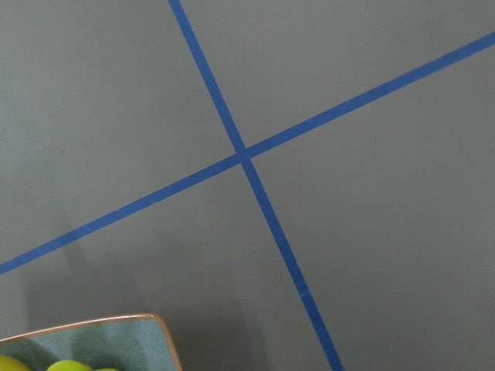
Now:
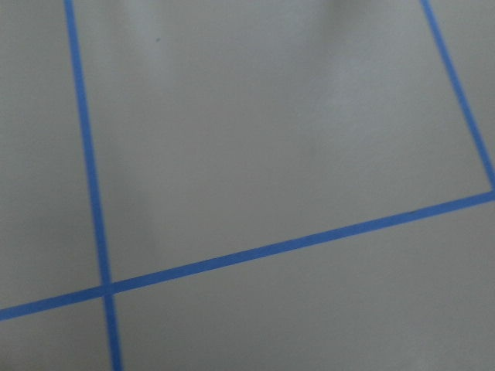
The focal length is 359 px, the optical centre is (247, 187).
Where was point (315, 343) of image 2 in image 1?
[471, 167]
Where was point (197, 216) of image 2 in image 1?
[315, 65]
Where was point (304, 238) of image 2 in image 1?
[439, 60]
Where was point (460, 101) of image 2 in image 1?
out of view
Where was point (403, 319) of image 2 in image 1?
out of view
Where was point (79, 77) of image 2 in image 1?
out of view
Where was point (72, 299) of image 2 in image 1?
[210, 173]
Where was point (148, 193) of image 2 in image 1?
[258, 54]
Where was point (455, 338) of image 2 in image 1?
out of view
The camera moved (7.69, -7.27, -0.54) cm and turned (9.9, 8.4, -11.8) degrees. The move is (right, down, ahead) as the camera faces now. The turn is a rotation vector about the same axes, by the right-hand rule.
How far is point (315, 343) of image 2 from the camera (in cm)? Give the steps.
Same point in image 1: (471, 167)
Lens distortion: small
Corrected for the turn = (471, 167) rotated by (-9.9, -8.4, 11.8) degrees = (400, 267)
Parallax in x = 400 − 315 = 85 px
Pixels from centre = 400 − 247 = 153 px
Depth = (focal length × move right − pixels from centre × move ahead) ÷ parallax = (359 × 7.69 − 153 × (-0.54)) ÷ 85 = (2760.71 − (-82.62)) ÷ 85 = 2843.33 ÷ 85 = 33.5 cm
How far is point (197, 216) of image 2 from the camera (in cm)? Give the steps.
Same point in image 1: (315, 65)
Lens distortion: small
Corrected for the turn = (315, 65) rotated by (-9.9, -8.4, 11.8) degrees = (276, 142)
Parallax in x = 276 − 197 = 79 px
Pixels from centre = 276 − 247 = 29 px
Depth = (focal length × move right − pixels from centre × move ahead) ÷ parallax = (359 × 7.69 − 29 × (-0.54)) ÷ 79 = (2760.71 − (-15.66)) ÷ 79 = 2776.37 ÷ 79 = 35.1 cm
